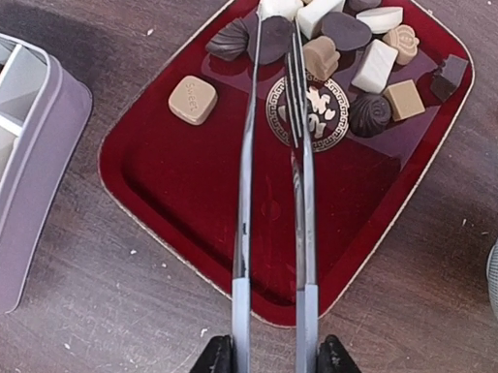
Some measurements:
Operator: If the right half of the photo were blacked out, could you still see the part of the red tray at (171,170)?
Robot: yes
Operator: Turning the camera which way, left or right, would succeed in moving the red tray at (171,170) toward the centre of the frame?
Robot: left
